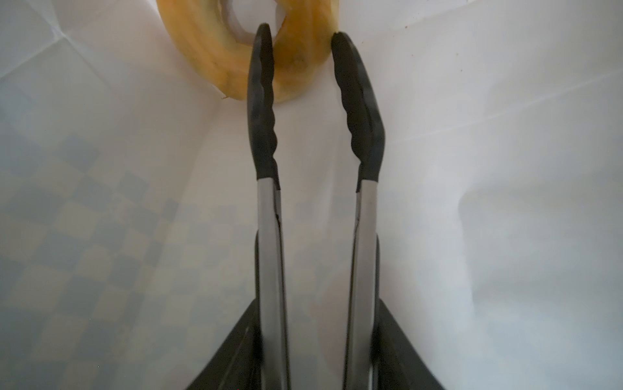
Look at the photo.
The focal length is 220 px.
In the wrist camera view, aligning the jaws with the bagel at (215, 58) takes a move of 0.061 meters to the left and 0.095 meters up.
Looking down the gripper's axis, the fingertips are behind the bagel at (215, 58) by 0.096 meters.
